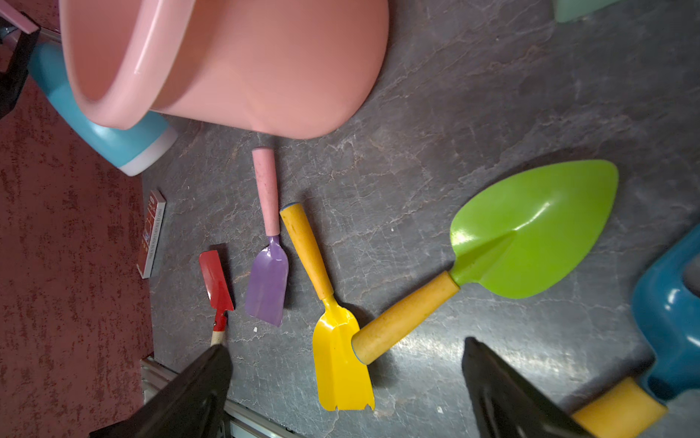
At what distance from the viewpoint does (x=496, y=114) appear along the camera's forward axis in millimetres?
189

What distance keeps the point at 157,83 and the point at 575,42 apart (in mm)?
242

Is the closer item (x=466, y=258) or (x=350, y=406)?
(x=466, y=258)

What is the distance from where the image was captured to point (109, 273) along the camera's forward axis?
60.0cm

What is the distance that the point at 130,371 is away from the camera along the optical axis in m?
0.612

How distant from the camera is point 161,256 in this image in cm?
54.1

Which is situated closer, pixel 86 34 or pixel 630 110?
pixel 630 110

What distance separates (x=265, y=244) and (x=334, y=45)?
0.813ft

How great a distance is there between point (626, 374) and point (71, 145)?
95.5cm

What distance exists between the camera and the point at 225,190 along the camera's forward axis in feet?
1.288

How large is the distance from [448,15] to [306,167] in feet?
0.616

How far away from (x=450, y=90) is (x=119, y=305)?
825 millimetres

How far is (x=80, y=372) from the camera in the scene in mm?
544

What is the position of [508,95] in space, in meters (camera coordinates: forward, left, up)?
(0.185, -0.115, 0.084)

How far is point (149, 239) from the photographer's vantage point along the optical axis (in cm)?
53.3

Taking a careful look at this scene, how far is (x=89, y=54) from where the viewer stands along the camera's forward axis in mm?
174

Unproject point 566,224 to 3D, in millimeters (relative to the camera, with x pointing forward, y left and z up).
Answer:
(163, -137, -3)

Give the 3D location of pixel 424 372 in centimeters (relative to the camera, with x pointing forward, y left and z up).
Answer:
(22.6, -6.6, -12.6)

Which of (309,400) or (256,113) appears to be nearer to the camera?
(256,113)

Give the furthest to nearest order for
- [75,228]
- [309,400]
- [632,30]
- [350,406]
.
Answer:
[75,228] > [309,400] > [350,406] > [632,30]

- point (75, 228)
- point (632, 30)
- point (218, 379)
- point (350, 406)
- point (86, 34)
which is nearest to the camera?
point (218, 379)

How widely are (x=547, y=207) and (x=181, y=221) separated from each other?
55.9cm

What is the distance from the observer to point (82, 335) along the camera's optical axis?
1.807ft
